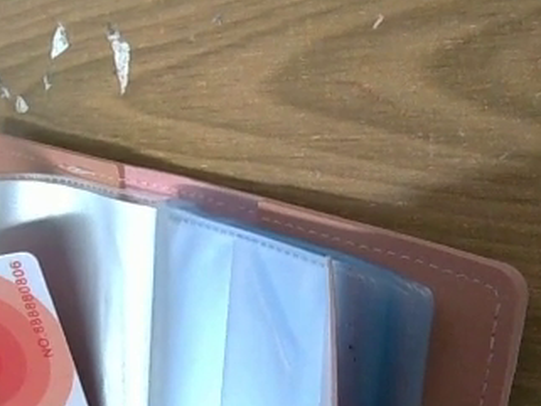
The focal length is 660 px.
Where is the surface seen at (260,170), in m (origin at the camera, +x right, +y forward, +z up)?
(-0.002, 0.144, 0.007)

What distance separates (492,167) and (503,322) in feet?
0.089

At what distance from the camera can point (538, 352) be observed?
10.9cm

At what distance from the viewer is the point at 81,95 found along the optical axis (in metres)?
0.179

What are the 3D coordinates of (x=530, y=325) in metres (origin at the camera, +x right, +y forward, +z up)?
(0.045, 0.110, -0.021)

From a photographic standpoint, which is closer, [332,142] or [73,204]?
[332,142]

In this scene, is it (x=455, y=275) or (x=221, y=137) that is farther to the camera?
(x=221, y=137)

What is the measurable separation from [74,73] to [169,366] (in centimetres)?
8.1

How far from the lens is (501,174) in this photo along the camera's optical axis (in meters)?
0.111

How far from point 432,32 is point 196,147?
62mm

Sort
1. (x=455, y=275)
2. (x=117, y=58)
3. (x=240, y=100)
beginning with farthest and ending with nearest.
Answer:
1. (x=117, y=58)
2. (x=240, y=100)
3. (x=455, y=275)

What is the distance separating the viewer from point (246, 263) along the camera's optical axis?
0.440ft

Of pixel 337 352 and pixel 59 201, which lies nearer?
pixel 337 352

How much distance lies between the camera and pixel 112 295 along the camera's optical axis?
0.171 m

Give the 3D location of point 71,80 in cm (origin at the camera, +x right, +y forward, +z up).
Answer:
(-5.1, 18.1, 3.1)

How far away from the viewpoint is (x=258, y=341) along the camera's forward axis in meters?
0.133

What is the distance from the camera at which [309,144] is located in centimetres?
13.6

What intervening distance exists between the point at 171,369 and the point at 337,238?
5.1 centimetres

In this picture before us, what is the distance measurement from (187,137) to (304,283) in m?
0.050

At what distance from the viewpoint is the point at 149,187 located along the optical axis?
16.4 centimetres

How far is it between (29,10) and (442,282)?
0.136 meters

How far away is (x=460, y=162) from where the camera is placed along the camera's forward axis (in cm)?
11.6

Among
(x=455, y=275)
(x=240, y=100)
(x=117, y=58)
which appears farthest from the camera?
(x=117, y=58)
